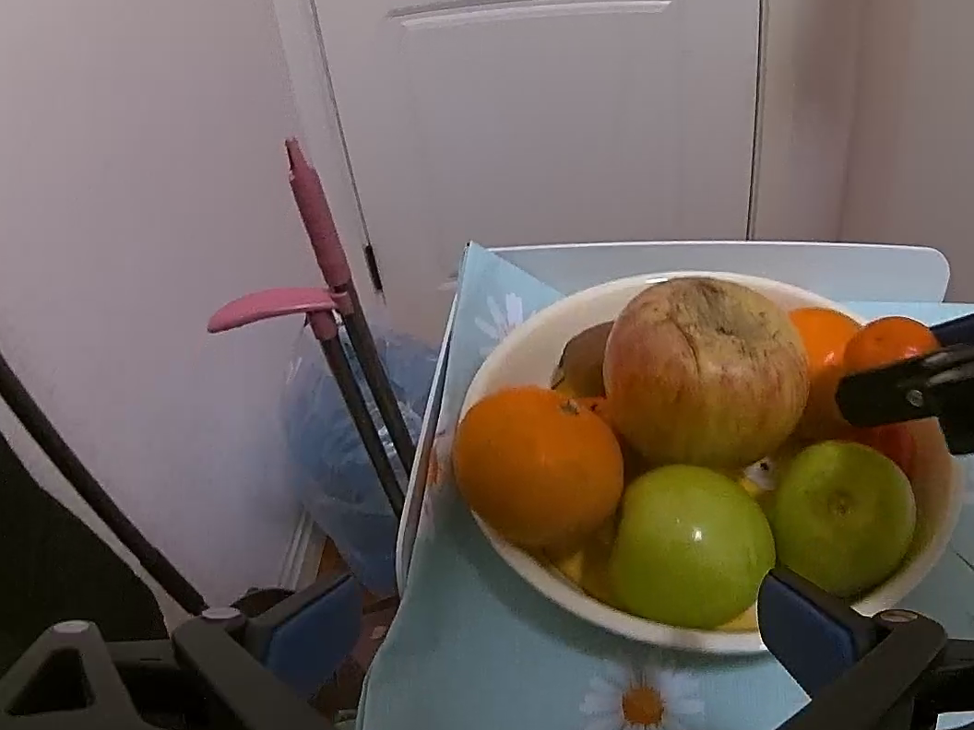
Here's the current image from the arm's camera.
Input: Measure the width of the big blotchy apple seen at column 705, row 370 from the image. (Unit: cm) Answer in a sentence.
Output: The big blotchy apple seen at column 705, row 370 is roughly 7 cm across.
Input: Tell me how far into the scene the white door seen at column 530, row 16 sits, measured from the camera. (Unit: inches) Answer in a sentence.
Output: Measured from the camera, the white door seen at column 530, row 16 is 39 in away.
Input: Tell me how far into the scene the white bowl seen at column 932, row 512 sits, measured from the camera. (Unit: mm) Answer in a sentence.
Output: The estimated depth of the white bowl seen at column 932, row 512 from the camera is 223 mm.
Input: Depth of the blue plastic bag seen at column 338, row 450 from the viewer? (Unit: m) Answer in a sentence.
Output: Measured from the camera, the blue plastic bag seen at column 338, row 450 is 0.88 m away.
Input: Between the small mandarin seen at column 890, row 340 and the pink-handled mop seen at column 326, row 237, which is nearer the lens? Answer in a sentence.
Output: Comparing how far the pink-handled mop seen at column 326, row 237 and the small mandarin seen at column 890, row 340 are from the camera, the nearer is the small mandarin.
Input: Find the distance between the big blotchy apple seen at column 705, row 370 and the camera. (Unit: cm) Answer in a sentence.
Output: The z-distance from the camera to the big blotchy apple seen at column 705, row 370 is 21 cm.
